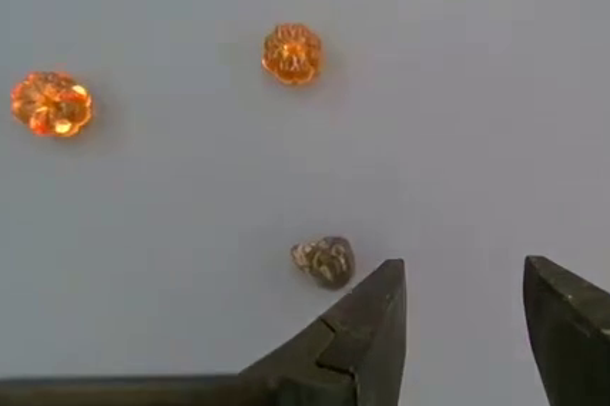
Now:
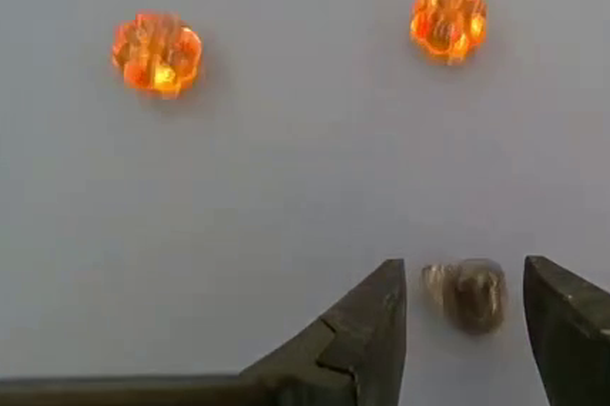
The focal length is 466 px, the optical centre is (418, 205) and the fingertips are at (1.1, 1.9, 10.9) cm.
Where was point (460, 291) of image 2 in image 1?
[318, 262]
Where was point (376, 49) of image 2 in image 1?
[238, 81]
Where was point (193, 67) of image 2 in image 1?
[86, 114]
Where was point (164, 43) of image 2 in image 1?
[57, 98]
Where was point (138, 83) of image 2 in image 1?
[39, 131]
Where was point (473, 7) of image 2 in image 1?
[310, 42]
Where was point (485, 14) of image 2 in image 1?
[320, 46]
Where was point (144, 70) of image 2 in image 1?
[43, 121]
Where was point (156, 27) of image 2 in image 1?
[46, 86]
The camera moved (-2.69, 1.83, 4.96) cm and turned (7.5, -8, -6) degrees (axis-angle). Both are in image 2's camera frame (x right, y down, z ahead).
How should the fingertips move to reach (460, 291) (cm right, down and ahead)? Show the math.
Same point in image 1: (318, 262)
Lens distortion: small
Corrected for the turn = (318, 262) rotated by (-7.5, 8, 6) degrees = (374, 316)
Disparity in x = 374 - 460 = -86 px
Pixels from centre = 374 - 418 = -44 px
Depth = (focal length * move right - pixels from centre * move ahead) / disparity = (466 * (-2.69) - (-44) * 4.96) / (-86) = (-1253.54 - (-218.24)) / (-86) = -1035.3 / (-86) = 12.0 cm
Right of the camera = (x - centre x) * depth / focal length = (460 - 418) * 12.0 / 466 = 1.1 cm
Down from the camera = (y - centre y) * depth / focal length = (291 - 205) * 12.0 / 466 = 2.2 cm
From the fingertips = (right, down, depth) - fingertips = (1.1, 2.2, 12.0) - (1.1, 1.9, 10.9) = (0.0, 0.3, 1.1) cm
If I closed now, would that point be between the fingertips? maybe
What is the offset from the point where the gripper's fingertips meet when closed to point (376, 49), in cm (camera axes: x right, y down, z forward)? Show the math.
Same point in image 1: (238, 81)
Lens distortion: small
Corrected for the turn = (238, 81) rotated by (-7.5, 8, 6) degrees = (323, 135)
Disparity in y = 135 - 49 = 86 px
Pixels from centre = 135 - 205 = -70 px
Depth = (focal length * move down - pixels from centre * move ahead) / disparity = (466 * 1.83 - (-70) * 4.96) / 86 = (852.78 - (-347.2)) / 86 = 1199.98 / 86 = 14.0 cm
Right of the camera = (x - centre x) * depth / focal length = (376 - 418) * 14.0 / 466 = -1.3 cm
Down from the camera = (y - centre y) * depth / focal length = (49 - 205) * 14.0 / 466 = -4.7 cm
From the fingertips = (right, down, depth) - fingertips = (-1.3, -4.7, 14.0) - (1.1, 1.9, 10.9) = (-2.4, -6.6, 3.1) cm
If I closed now, would that point be between the fingertips? no
